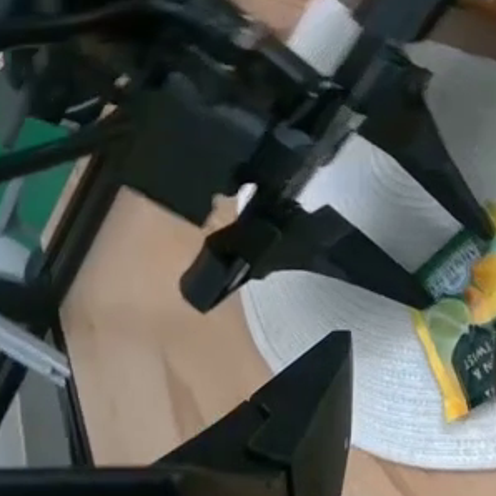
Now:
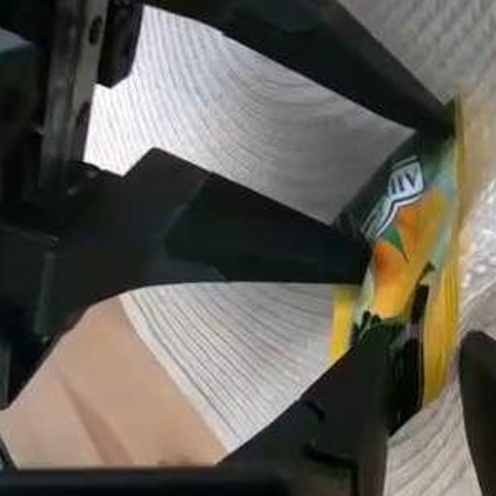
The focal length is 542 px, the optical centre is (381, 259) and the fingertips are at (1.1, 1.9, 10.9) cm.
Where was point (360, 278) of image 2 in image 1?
[426, 305]
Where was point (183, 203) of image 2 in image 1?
[341, 235]
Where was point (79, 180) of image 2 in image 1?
[291, 207]
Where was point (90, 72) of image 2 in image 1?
[322, 159]
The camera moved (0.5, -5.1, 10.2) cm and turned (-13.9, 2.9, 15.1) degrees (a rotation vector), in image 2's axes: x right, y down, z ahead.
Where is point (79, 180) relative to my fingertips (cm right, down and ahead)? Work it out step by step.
Match in image 1: (291, 207)
Lens distortion: small
Without the rotation = (291, 207) rotated by (13.9, -2.9, -15.1) degrees = (228, 100)
Parallax in x = 228 - 79 = 149 px
Pixels from centre = 228 - 381 = -153 px
Depth = (focal length × move right - pixels from centre × move ahead) / parallax = (542 × 0.5 - (-153) × 10.2) / 149 = (271 - (-1560.6)) / 149 = 1831.6 / 149 = 12.3 cm
Right of the camera = (x - centre x) × depth / focal length = (79 - 381) × 12.3 / 542 = -6.9 cm
Down from the camera = (y - centre y) × depth / focal length = (180 - 259) × 12.3 / 542 = -1.8 cm
From the fingertips = (right, down, depth) - fingertips = (-6.9, -1.8, 12.3) - (1.1, 1.9, 10.9) = (-8.0, -3.7, 1.4) cm
If I closed now, would that point be between the fingertips? no
